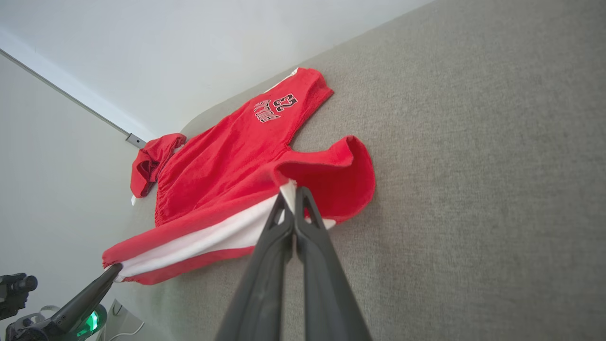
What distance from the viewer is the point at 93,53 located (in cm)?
72.9

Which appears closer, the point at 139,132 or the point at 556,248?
the point at 556,248

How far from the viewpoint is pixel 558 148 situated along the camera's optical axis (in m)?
0.098

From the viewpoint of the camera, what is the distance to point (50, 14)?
0.619m

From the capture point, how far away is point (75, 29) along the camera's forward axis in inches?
25.79

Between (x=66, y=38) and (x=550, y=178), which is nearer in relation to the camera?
(x=550, y=178)

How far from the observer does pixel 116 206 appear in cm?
102.0

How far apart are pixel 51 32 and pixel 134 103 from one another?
1.037 feet

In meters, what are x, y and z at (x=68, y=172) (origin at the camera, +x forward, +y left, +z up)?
(0.931, 0.969, -0.011)

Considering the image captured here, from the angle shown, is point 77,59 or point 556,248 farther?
point 77,59

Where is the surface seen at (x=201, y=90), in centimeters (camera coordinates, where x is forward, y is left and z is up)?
(80.6, 35.1, 27.6)

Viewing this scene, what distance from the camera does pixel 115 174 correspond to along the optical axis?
1060 mm

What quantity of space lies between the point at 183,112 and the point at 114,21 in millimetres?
366

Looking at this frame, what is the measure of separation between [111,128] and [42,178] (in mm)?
338

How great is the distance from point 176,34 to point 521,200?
0.789 meters

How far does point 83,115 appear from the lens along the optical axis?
1.010 m

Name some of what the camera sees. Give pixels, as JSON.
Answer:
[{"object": "garment", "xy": [227, 160]}]

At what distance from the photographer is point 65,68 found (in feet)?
2.652
